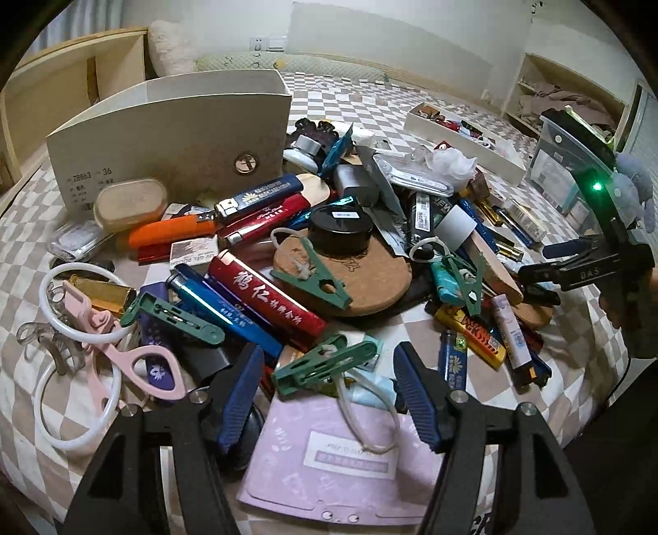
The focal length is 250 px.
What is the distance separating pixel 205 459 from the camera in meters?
0.05

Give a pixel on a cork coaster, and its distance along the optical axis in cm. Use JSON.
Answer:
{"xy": [362, 276], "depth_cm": 16.6}

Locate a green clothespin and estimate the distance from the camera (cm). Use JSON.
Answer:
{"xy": [325, 364], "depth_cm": 12.1}

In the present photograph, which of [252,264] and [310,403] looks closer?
[310,403]

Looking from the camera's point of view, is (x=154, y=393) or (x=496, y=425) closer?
(x=496, y=425)

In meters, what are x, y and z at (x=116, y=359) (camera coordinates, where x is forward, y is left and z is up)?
(0.101, 0.119, -0.044)

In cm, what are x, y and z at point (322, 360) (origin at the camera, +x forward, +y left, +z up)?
(12.1, 0.2, -3.9)

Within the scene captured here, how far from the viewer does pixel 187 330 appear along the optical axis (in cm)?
11.4

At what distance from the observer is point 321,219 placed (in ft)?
0.59

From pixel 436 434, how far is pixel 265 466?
0.250 feet

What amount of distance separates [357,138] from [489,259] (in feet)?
0.82

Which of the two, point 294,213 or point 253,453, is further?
point 294,213

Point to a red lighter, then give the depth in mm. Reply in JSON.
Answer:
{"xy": [267, 296], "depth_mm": 135}

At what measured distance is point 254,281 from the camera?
13.8 cm

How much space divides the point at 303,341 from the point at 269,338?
0.062 ft

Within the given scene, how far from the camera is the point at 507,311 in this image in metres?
0.17

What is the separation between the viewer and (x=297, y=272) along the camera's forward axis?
16.0 cm

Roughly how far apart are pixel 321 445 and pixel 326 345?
53 millimetres

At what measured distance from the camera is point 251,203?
189 mm

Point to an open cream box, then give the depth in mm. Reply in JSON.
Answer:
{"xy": [177, 140], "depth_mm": 162}

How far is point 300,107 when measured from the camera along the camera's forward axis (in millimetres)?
490

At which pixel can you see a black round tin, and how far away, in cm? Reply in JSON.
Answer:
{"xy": [339, 231], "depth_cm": 17.1}

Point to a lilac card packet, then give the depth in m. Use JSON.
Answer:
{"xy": [329, 461], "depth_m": 0.098}
